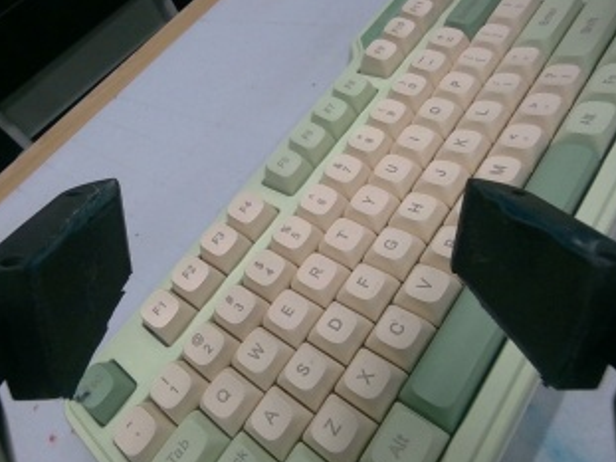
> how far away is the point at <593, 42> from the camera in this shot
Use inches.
~7.8 inches.
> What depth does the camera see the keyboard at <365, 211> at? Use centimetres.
~17.8 centimetres.
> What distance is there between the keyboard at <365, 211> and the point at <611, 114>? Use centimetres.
~9.9 centimetres.
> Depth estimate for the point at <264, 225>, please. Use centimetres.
~19.0 centimetres.
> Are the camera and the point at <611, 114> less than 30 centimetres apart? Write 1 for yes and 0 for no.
1
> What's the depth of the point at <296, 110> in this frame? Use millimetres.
~288 millimetres.
